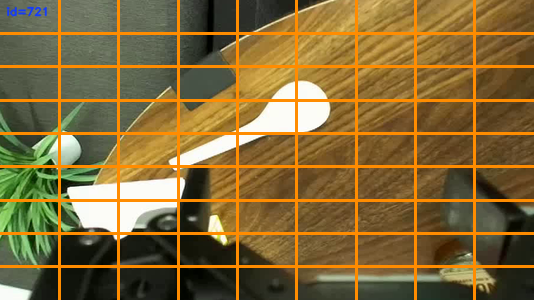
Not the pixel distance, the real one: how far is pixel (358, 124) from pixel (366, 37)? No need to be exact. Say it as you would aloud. Sixty-three millimetres.
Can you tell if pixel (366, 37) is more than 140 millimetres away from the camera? Yep.
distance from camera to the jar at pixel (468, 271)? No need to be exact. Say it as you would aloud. Three hundred thirteen millimetres.
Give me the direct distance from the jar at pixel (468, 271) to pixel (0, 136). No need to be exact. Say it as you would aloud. One thousand two hundred thirty-six millimetres.
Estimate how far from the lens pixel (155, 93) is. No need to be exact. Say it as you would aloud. One thousand eighty millimetres.
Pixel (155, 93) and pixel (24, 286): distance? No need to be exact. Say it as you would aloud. Seven hundred sixty-three millimetres.
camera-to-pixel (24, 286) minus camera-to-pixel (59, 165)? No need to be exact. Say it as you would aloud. Two hundred forty-six millimetres.
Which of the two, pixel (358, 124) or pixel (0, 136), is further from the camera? Pixel (0, 136).
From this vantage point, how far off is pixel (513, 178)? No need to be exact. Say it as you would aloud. Three hundred thirteen millimetres.
